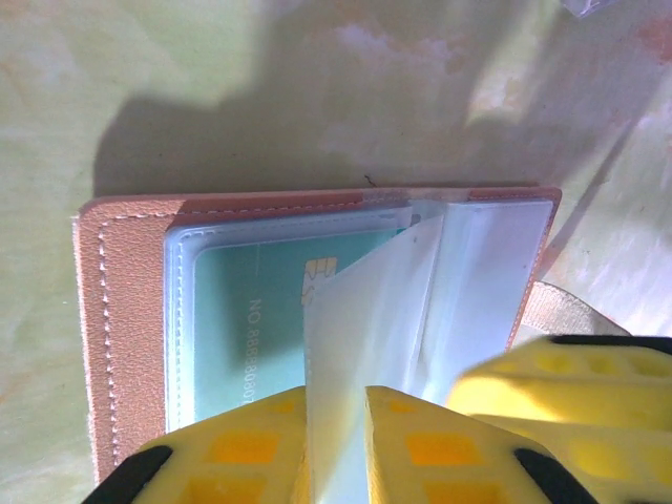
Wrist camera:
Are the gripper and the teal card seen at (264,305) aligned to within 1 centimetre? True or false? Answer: False
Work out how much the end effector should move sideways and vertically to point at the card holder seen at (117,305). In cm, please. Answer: 4.0 centimetres left and 2.8 centimetres up, then it's aligned.
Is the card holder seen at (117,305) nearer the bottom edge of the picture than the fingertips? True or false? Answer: False.
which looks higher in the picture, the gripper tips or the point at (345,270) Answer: In the picture, the point at (345,270) appears higher than the gripper tips.
